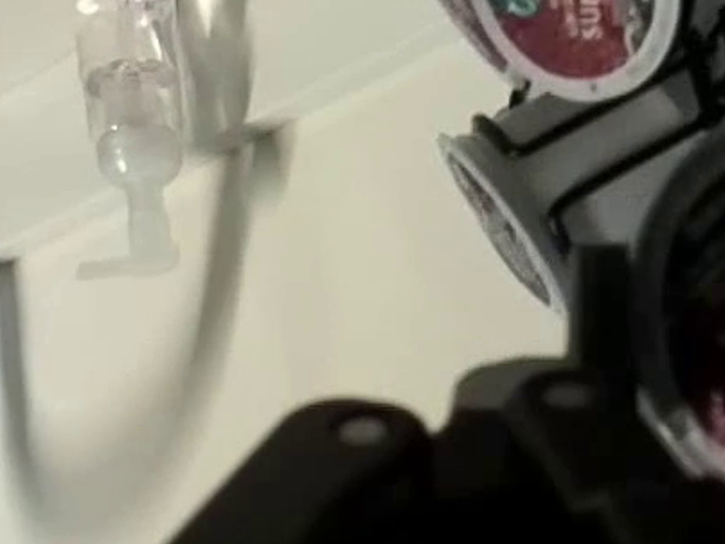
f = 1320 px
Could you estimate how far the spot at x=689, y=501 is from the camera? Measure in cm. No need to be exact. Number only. 10
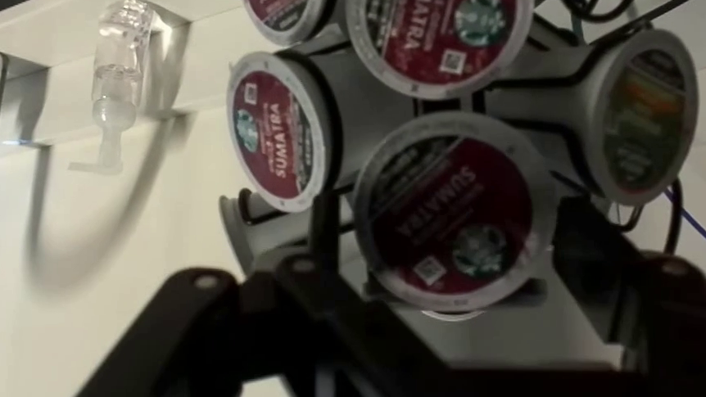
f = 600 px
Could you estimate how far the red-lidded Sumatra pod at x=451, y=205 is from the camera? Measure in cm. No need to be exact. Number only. 15
